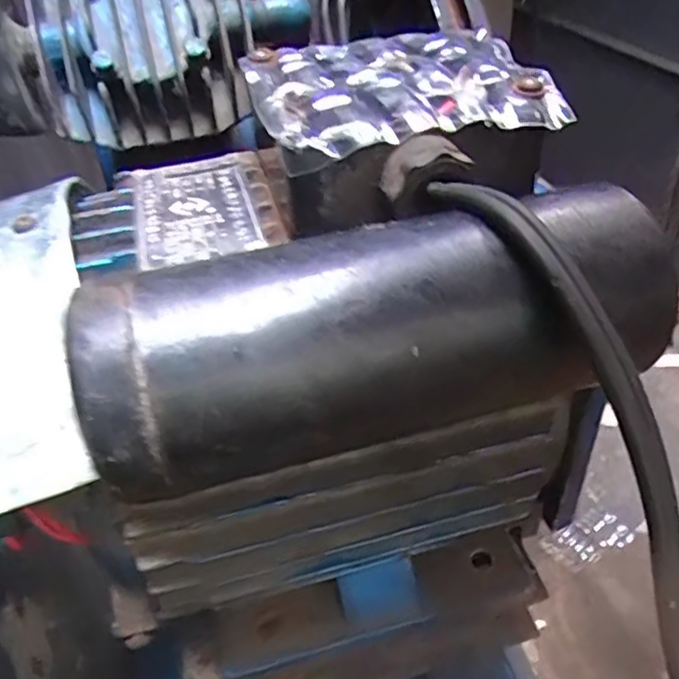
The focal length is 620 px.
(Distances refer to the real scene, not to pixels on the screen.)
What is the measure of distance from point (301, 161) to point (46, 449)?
0.104 meters

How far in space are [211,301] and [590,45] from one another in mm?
1648

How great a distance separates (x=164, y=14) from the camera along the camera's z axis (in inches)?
12.76

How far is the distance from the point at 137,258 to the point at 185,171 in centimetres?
6.1

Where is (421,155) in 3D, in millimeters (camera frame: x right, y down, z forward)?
(23, -51, 173)

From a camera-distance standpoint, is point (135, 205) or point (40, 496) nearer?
point (40, 496)

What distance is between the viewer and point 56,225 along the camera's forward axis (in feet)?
0.669

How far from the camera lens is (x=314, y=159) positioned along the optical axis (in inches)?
6.80

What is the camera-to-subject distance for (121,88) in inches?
12.42

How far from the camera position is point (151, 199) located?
0.738ft

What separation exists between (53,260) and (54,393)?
46 millimetres

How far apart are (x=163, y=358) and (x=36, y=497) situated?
0.203 ft

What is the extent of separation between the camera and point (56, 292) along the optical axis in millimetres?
189

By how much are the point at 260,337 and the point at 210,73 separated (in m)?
0.230

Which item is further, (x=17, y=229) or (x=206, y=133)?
(x=206, y=133)

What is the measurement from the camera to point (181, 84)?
32.2cm

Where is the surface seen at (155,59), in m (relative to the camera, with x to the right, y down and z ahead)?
(-0.095, -0.144, 0.320)

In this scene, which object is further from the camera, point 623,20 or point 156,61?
point 623,20

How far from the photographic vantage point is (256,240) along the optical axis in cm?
20.0

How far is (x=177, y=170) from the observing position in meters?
0.242

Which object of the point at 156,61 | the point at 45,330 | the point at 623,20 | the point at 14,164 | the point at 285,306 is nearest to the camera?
the point at 285,306

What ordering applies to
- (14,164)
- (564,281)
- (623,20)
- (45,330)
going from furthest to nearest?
(623,20), (14,164), (45,330), (564,281)

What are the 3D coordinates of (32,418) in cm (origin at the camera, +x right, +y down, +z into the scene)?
(-8.4, 2.1, 17.0)
